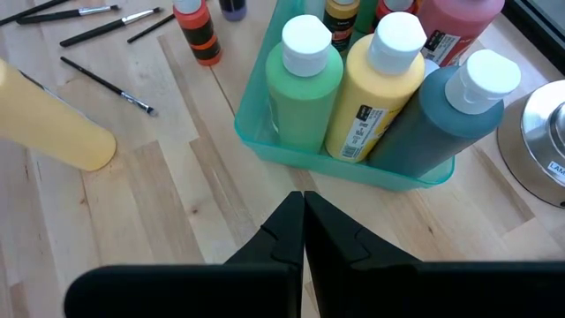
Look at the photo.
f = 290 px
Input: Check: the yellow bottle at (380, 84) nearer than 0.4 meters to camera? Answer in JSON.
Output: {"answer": true}
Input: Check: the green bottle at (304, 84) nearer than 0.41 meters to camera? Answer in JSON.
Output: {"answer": true}
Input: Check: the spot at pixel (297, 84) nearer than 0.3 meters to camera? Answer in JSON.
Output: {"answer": true}
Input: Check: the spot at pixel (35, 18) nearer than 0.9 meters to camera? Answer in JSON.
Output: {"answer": true}
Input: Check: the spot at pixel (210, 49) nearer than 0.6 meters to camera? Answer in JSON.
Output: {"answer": true}
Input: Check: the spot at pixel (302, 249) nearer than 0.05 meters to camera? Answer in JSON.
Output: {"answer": false}
